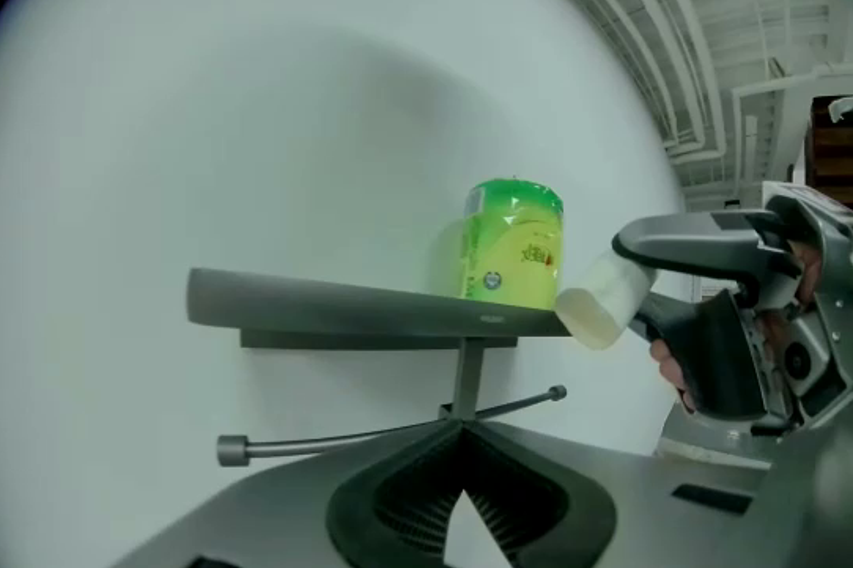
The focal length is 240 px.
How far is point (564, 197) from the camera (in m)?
0.328
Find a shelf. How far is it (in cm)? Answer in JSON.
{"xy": [323, 306], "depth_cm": 8.2}
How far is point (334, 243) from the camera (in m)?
0.163
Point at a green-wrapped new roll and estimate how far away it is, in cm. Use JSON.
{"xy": [513, 243], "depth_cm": 16.8}
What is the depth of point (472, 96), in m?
0.221
